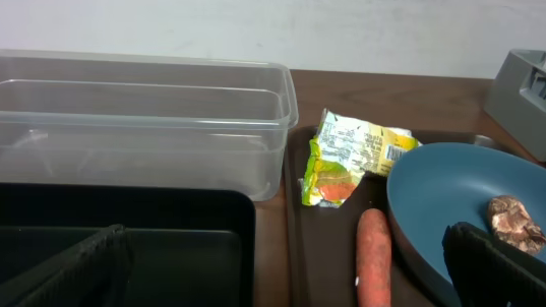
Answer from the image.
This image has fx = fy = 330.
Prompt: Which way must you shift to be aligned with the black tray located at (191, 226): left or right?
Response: left

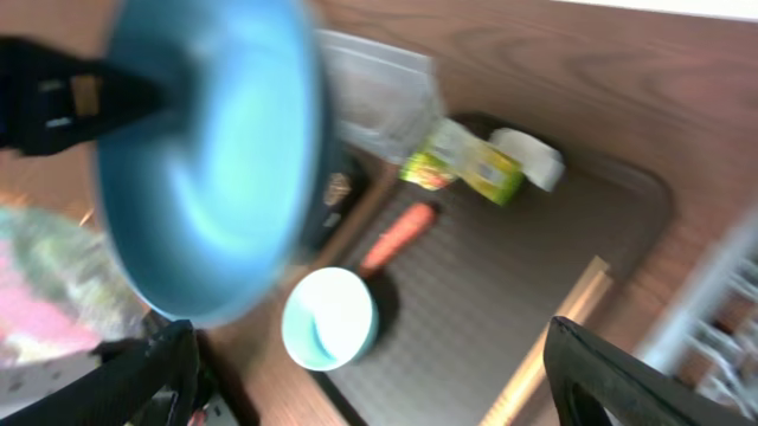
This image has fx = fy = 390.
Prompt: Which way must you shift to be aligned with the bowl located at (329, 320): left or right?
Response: left

